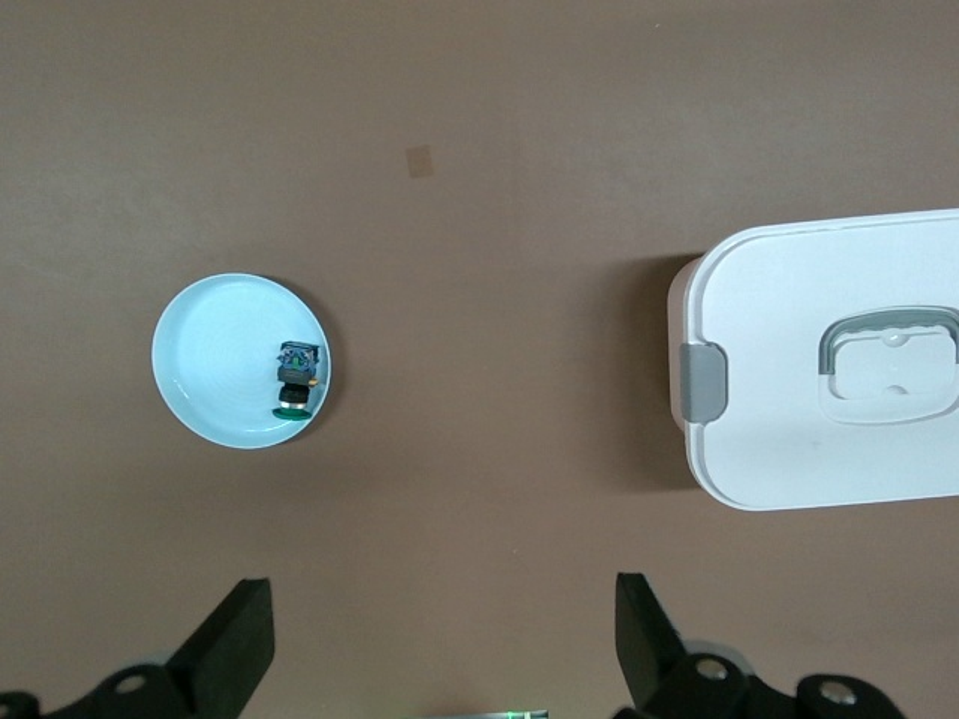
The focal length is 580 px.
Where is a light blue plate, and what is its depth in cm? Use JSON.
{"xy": [221, 333], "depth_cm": 61.2}
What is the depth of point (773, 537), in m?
0.66
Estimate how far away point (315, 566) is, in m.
0.67
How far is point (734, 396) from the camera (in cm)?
47.4
